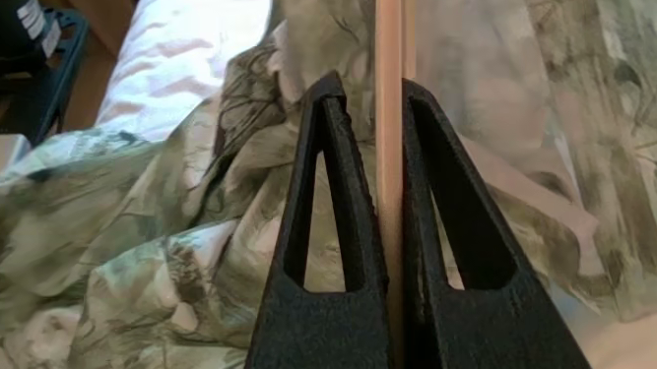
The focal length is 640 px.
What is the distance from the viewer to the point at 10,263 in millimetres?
433

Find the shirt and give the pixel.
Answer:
[577, 38]

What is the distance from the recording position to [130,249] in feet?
1.302

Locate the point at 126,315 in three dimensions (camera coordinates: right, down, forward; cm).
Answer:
(-11.6, 7.4, 37.0)

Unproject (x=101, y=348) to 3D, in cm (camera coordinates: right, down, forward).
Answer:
(-13.4, 9.6, 38.2)

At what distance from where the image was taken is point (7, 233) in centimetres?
44.1

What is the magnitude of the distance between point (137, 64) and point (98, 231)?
27.3 cm

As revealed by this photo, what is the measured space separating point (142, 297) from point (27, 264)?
0.383 feet

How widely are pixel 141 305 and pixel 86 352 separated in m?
0.056

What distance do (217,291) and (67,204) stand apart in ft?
0.505

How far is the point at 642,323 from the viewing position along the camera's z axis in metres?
0.302

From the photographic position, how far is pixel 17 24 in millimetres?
641

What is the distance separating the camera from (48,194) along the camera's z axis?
0.447 m

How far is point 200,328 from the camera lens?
0.364 metres

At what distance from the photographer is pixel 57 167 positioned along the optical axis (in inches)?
18.02
